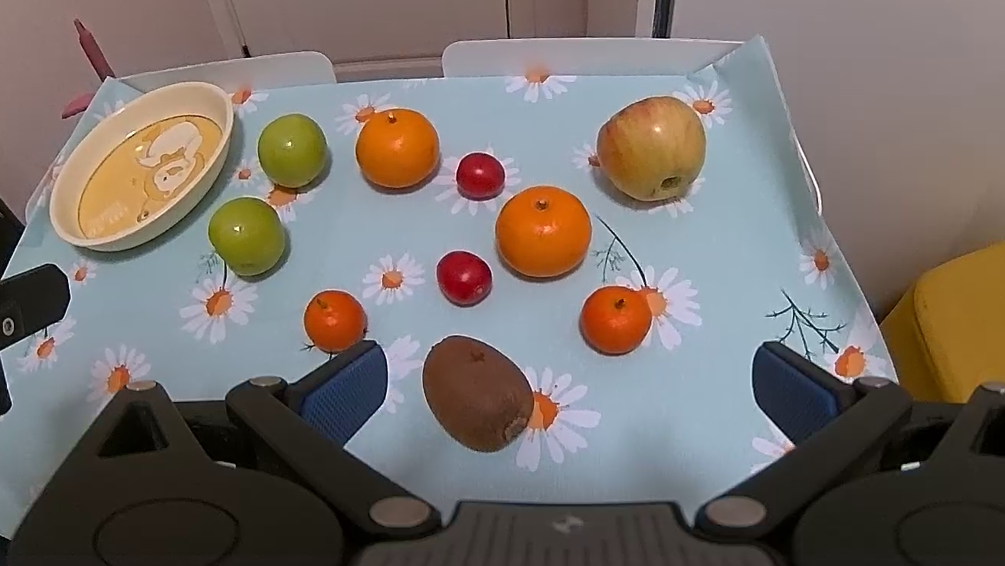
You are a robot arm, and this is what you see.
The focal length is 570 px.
If the arm is centered on the brown kiwi and needs to be centered on the red-yellow apple, does it move right or left in the camera view? -> right
Suppose the red-yellow apple gets towed away from the brown kiwi. Which side of the red-yellow apple is at the back, left or right? -> left
Suppose the light-blue daisy cloth located at x=718, y=429 gets nudged to the right in the picture; would it end up more centred? -> no
